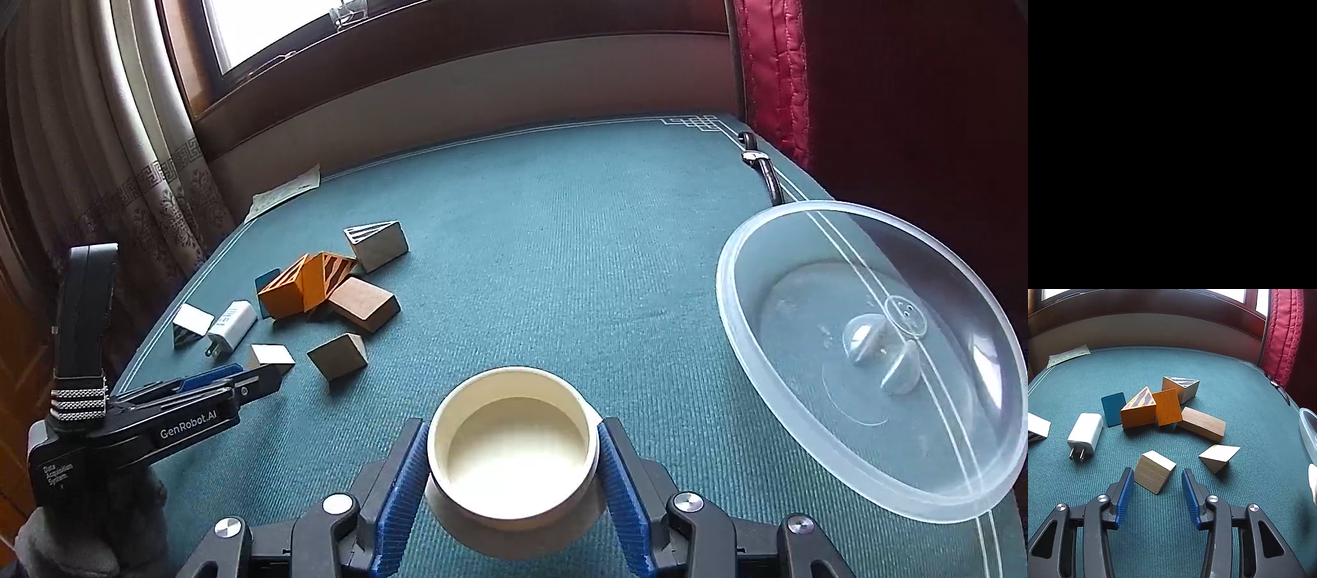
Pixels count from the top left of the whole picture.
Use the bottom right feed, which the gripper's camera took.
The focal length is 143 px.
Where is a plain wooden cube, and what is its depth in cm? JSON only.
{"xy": [1154, 472], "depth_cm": 12.1}
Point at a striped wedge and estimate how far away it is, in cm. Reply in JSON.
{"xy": [1180, 387], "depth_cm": 19.0}
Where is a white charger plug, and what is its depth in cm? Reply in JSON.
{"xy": [1085, 433], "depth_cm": 13.6}
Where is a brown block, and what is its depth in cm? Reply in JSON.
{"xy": [1202, 423], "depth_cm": 16.7}
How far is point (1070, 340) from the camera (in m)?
0.37
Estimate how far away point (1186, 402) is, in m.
0.21
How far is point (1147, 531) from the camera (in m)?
0.10
